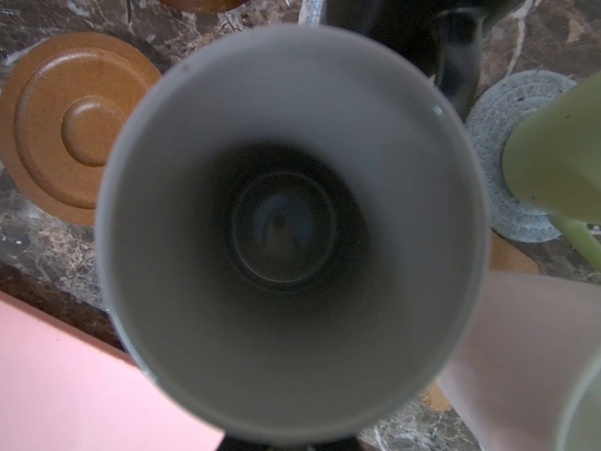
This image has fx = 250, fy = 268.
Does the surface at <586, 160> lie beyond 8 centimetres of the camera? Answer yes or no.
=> yes
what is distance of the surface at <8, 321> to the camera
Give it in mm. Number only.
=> 157
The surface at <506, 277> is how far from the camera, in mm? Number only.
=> 120
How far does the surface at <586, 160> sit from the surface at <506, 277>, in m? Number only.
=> 0.064
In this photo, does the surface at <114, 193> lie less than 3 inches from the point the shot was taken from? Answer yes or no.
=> yes
